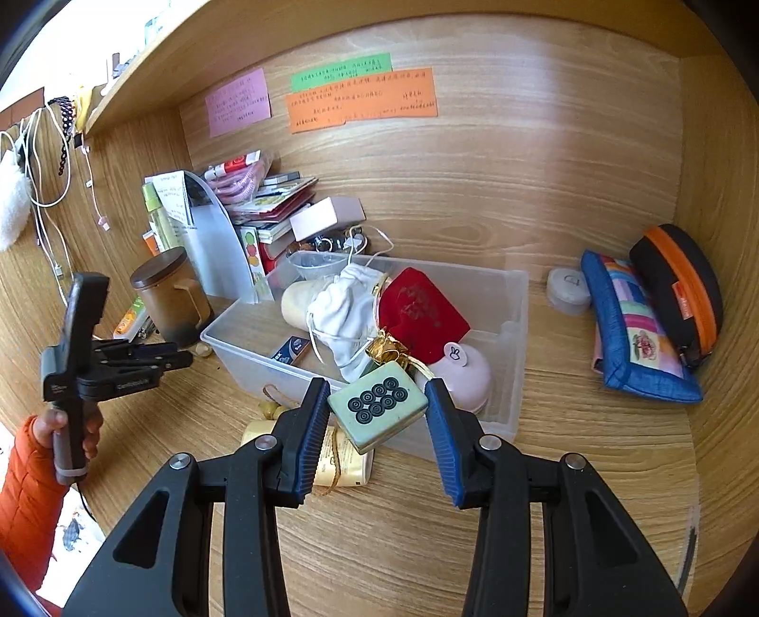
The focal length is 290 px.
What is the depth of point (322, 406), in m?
0.100
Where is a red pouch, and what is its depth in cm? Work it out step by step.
Location: (415, 311)
Endpoints: (388, 286), (445, 343)
Span in pixels = √((445 - 388)² + (343 - 286)²) = 81 px
True span ≈ 6.3 cm
Distance = focal length · true span / span in pixels = 290 · 6.3 / 81 = 22.6 cm
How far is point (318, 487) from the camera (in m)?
0.188
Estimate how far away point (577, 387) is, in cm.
21.9
